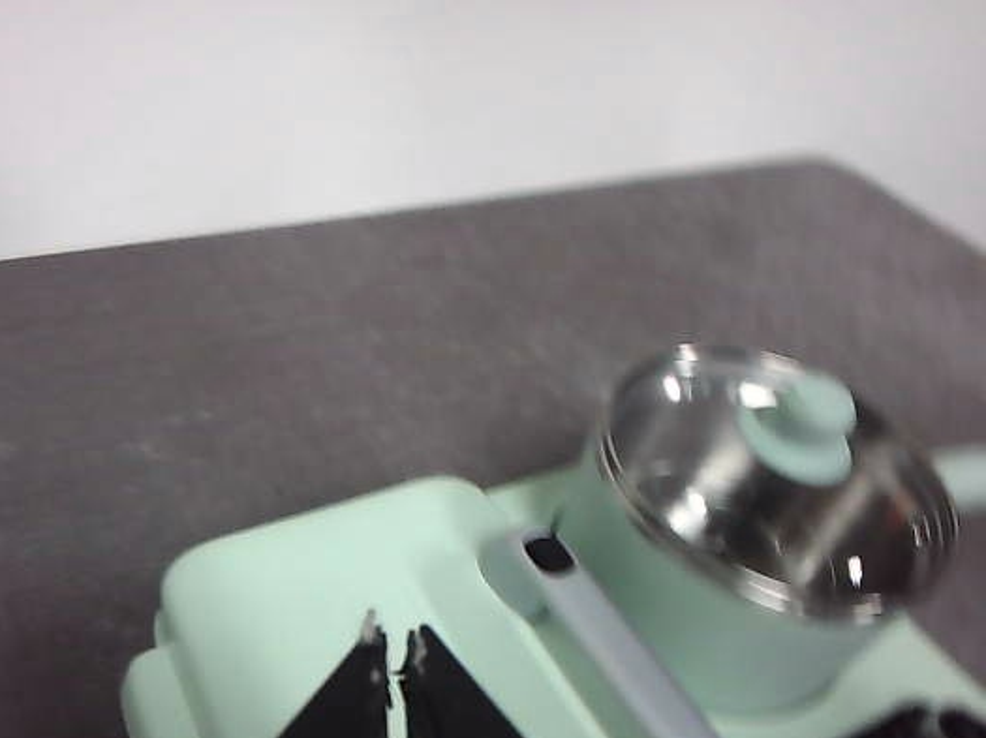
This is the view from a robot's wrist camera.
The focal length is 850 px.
measured fingertip distance to the flat griddle lid near <310, 592>:
23.8 centimeters
